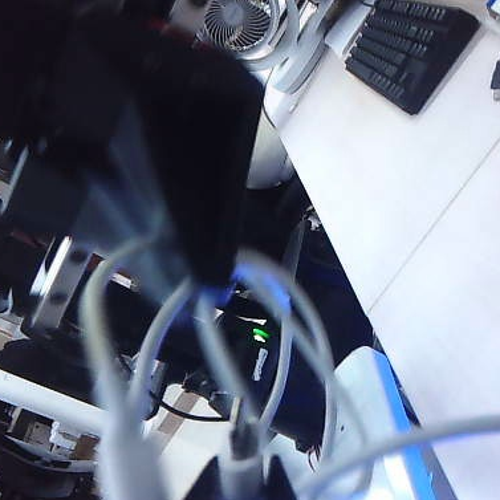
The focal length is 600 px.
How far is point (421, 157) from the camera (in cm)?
70.8
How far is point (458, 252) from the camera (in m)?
0.545
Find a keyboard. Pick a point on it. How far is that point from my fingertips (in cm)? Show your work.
Where the fingertips would meet: pixel (251, 465), depth: about 9.6 cm
Keyboard: pixel (410, 43), depth: about 81.9 cm
Forward = object depth - fingertip depth = 81.9 - 9.6 = 72.3 cm
Right of the fingertips: about 14.8 cm
Down from the fingertips: about -29.1 cm
Distance = sqrt(forward^2 + right^2 + down^2) = sqrt(72.3^2 + 14.8^2 + (-29.1)^2) = 79.3 cm
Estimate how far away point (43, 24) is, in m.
0.164
